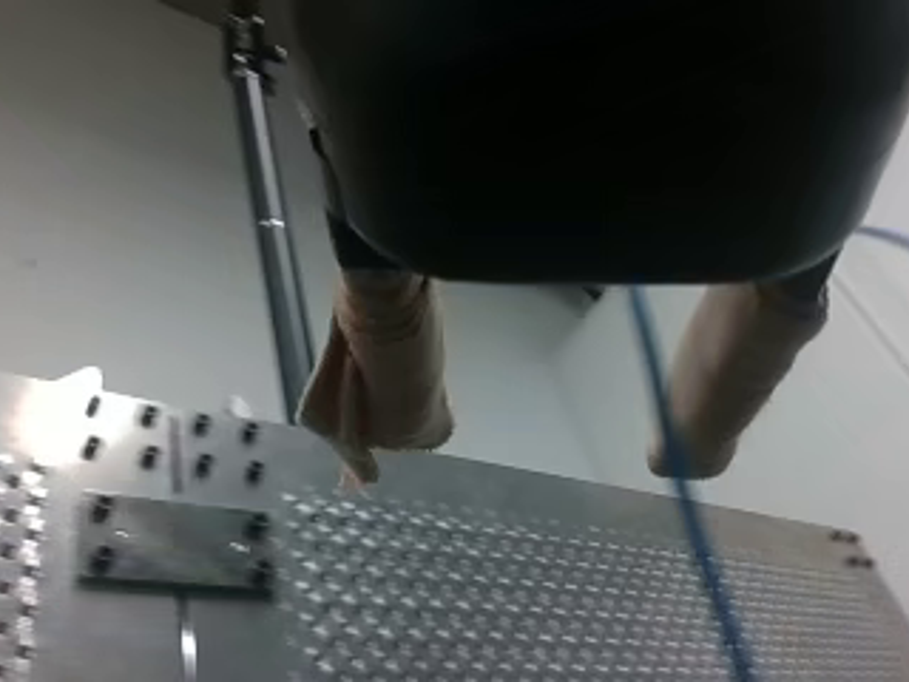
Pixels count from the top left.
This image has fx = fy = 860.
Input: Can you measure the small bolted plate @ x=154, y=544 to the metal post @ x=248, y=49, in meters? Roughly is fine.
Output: ~0.64 m
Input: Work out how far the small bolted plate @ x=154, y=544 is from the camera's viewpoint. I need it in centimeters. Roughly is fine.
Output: 44 cm.
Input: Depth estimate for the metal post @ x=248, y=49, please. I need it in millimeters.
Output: The camera is 910 mm from the metal post @ x=248, y=49.
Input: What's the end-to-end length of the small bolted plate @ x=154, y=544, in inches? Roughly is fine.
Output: close to 4 in
